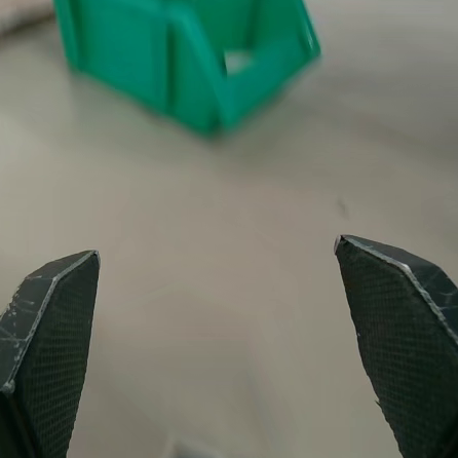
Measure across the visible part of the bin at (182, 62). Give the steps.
Real span ~ 17.4 cm
Opposite edges: (69, 62), (309, 62)
Span in pixels = 309 - 69 = 240 px
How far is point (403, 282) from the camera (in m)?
0.073
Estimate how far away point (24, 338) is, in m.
0.063
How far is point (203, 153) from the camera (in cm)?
24.1
